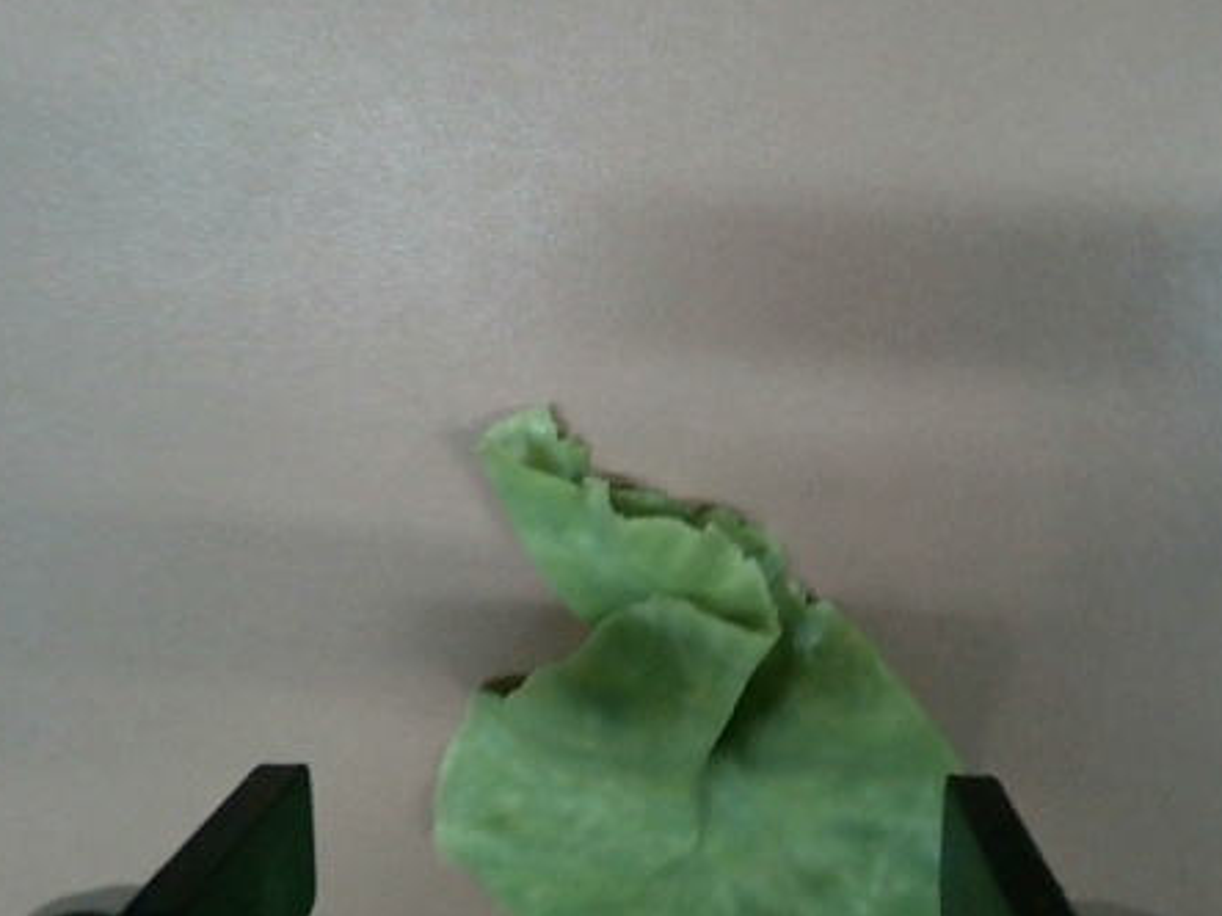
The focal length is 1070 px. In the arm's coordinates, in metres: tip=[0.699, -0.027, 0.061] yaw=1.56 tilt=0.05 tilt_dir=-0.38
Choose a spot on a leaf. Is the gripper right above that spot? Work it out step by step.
Leaf: pixel (685, 784)
Spot straight below the gripper: (651, 702)
Error right in the picture ≈ 0.006 m
Error up in the picture ≈ -0.022 m
Picture right, in the arm's axes = (cos(yaw), sin(yaw)) = (cos(1.56), sin(1.56)) = (0.011, 1.000)
Picture up, in the arm's axes = (-sin(yaw), cos(yaw)) = (-1.000, 0.011)
Move = error right × picture right + error up × picture up = 0.006 × (0.011, 1.000) + (-0.022) × (-1.000, 0.011) = (0.022, 0.006) m
New position = tip + move = (0.699, -0.027) + (0.022, 0.006) = (0.721, -0.021) m
Length of the move = √(0.022² + 0.006²) = 0.023 m
Lined up (within 0.02 m)? 0.023 ≥ 0.02, so no
